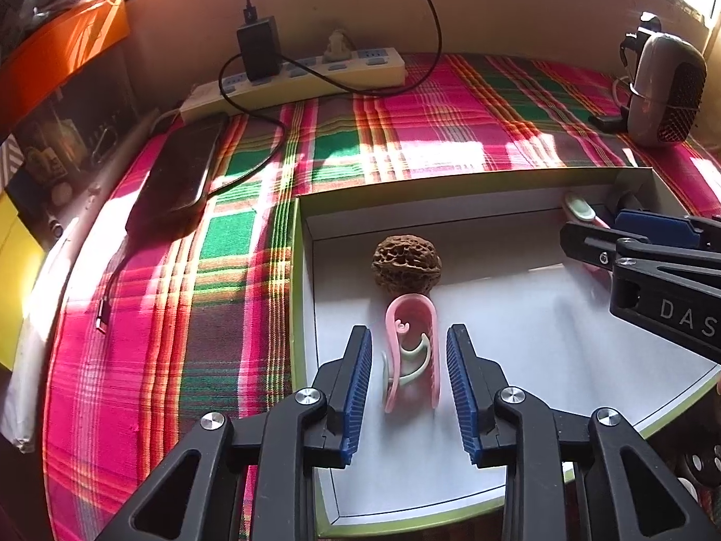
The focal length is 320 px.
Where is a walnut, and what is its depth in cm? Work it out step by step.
Location: (406, 267)
Opposite edges: (372, 268), (441, 263)
Span in the image = sqrt((441 - 372)^2 + (268 - 263)^2) = 69 px
Real span: about 3.2 cm
Depth = focal length * real span / span in the image = 320 * 3.2 / 69 = 14.8 cm
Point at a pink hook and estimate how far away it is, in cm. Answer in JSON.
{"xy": [412, 352], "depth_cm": 12.7}
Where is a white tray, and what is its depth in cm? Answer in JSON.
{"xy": [590, 331], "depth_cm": 14.6}
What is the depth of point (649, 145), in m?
0.257
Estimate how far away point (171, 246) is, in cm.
17.6
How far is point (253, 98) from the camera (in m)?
0.281
